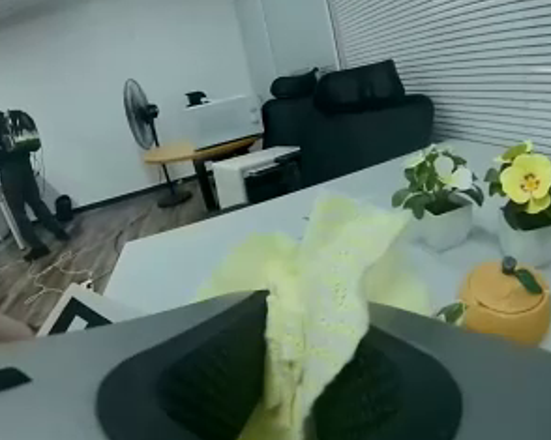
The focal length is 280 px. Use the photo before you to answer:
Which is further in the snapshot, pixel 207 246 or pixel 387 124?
pixel 387 124

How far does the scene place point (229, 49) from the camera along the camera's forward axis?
2.992m

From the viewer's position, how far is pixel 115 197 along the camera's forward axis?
333.1 centimetres

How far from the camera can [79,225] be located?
2925 millimetres

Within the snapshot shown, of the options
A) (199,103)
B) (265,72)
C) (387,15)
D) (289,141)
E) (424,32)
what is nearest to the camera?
(424,32)

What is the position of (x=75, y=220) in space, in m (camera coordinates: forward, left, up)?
(3.137, 2.453, -0.102)

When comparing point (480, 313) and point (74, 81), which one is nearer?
point (480, 313)

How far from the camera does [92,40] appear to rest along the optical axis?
254.0cm

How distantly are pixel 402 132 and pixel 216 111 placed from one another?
1.104 meters

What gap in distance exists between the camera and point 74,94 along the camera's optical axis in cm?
272.6

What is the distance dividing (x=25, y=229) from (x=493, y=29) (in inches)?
138.57

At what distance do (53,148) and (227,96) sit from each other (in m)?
2.292

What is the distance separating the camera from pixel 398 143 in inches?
33.76

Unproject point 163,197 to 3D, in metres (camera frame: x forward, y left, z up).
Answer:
(3.100, 1.263, 0.222)

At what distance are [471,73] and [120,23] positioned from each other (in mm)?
3609

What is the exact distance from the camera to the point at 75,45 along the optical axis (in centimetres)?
250.3

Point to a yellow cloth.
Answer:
(315, 276)

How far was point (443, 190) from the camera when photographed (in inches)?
13.90
